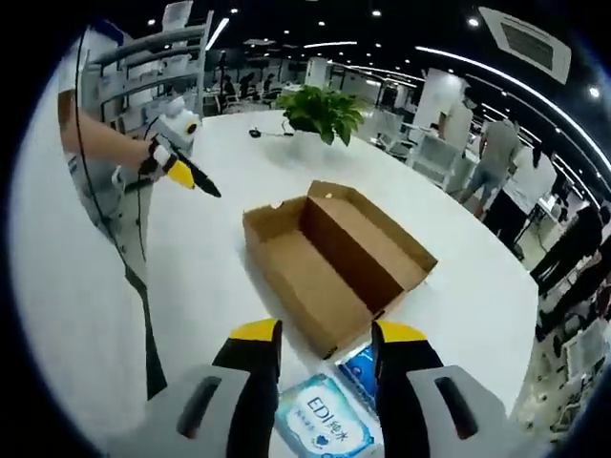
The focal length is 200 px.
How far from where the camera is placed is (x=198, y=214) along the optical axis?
0.46 metres

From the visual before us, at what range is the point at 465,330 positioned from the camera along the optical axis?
33.9cm

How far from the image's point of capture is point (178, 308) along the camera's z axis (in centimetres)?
27.8

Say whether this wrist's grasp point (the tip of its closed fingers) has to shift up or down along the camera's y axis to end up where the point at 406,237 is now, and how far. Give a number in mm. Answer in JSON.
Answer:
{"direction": "up", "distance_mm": 45}

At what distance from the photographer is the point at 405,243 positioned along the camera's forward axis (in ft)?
1.45

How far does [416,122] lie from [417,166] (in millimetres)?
3614

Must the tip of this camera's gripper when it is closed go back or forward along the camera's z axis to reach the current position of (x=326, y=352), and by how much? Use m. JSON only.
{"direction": "forward", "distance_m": 0.125}

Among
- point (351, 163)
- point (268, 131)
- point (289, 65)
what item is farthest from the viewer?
point (289, 65)

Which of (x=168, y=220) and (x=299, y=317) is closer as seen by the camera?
(x=299, y=317)

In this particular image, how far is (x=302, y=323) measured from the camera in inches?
11.25

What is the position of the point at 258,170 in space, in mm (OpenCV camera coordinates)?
(-224, -226, 679)

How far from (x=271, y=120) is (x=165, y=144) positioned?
4.119ft

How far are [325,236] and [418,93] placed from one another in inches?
238.74

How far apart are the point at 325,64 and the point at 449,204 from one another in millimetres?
7000

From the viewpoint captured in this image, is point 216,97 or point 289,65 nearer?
point 216,97

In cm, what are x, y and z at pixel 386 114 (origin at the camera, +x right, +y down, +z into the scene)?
(104.6, -188.7, 267.4)

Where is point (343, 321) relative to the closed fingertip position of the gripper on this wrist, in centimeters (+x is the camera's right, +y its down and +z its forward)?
(2.9, 10.1, 20.4)

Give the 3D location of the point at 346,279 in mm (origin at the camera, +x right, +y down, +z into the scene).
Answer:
(52, 94, 400)

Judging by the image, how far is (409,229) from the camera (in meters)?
0.57

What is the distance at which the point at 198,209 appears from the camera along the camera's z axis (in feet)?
1.56

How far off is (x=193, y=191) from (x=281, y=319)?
1.578 feet

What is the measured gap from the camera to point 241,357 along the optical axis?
0.216 ft

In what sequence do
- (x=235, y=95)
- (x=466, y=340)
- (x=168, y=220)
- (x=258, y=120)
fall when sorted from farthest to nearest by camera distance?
(x=235, y=95)
(x=258, y=120)
(x=168, y=220)
(x=466, y=340)

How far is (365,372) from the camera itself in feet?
0.73

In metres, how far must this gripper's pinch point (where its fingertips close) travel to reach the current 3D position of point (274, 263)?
0.19

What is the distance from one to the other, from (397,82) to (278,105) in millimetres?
5855
